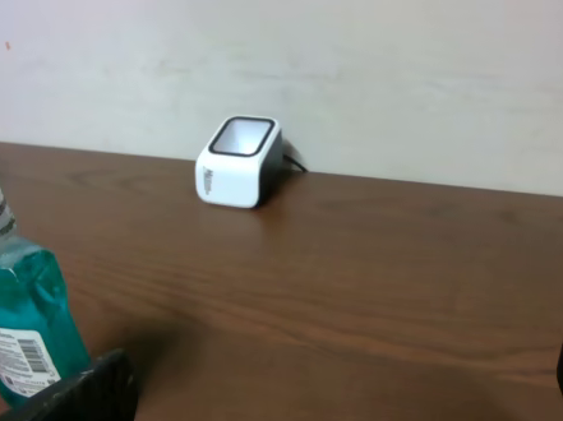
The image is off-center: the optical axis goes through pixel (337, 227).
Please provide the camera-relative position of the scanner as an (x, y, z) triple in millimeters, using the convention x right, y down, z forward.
(-117, -80, 495)
